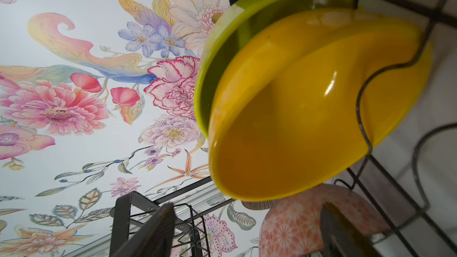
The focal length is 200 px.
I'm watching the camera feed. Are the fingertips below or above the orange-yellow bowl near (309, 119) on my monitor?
In the shot, the fingertips are below the orange-yellow bowl near (309, 119).
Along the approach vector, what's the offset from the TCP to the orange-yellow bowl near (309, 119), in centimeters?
Roughly 5.2 centimeters ahead of the tips.
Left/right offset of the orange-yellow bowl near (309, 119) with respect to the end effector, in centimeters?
For the orange-yellow bowl near (309, 119): 4.5 centimeters to the right.
